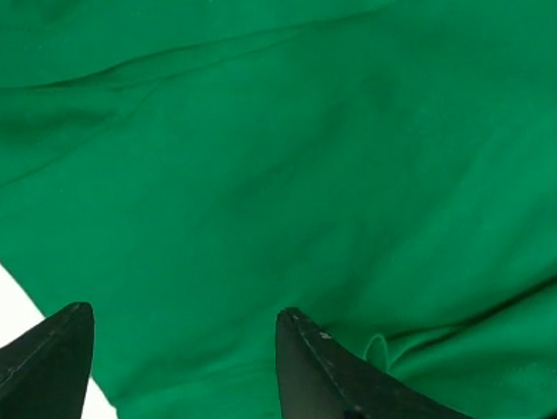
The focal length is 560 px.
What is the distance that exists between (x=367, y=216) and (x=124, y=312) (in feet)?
0.377

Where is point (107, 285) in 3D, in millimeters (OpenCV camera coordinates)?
(-76, 34, 240)

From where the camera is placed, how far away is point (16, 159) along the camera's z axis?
0.212 m

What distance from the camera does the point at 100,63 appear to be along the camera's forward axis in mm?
206

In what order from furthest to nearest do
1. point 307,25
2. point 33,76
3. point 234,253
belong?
point 234,253, point 307,25, point 33,76

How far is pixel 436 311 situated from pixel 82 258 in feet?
0.526

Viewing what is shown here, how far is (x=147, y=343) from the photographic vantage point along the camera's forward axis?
0.249m

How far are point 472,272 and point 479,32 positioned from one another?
100 mm

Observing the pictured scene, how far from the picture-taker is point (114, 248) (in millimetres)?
234

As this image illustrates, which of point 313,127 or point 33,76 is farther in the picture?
point 313,127

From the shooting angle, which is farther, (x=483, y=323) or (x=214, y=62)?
(x=483, y=323)

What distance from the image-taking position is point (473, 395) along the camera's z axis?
26.4 cm

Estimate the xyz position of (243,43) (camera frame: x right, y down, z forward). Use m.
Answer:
(-0.014, -0.063, 0.218)

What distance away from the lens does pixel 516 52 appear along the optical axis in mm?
231

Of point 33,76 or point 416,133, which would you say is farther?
point 416,133

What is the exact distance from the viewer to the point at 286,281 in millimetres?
248

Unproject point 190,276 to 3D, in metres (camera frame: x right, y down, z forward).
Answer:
(-0.039, 0.029, 0.242)

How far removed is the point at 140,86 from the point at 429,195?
127 millimetres

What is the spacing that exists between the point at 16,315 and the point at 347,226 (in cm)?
15.5

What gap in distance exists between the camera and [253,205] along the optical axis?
237 millimetres

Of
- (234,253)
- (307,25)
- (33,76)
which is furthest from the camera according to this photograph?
(234,253)

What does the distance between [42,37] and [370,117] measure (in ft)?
0.424

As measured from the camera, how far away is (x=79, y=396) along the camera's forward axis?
0.129 metres
